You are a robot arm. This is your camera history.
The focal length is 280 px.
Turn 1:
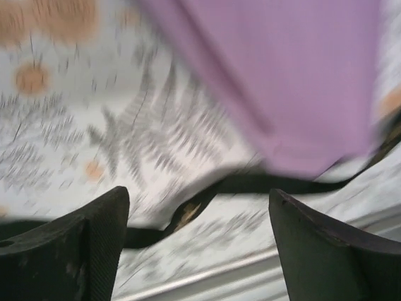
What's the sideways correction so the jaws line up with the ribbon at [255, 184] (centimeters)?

5.8 cm to the right

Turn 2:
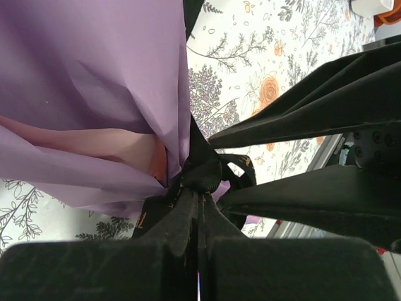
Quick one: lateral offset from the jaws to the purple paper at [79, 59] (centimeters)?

5.0 cm to the left

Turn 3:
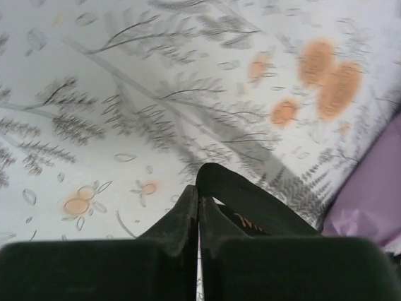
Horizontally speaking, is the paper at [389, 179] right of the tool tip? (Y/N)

Y

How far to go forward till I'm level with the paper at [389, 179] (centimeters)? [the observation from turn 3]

7.1 cm

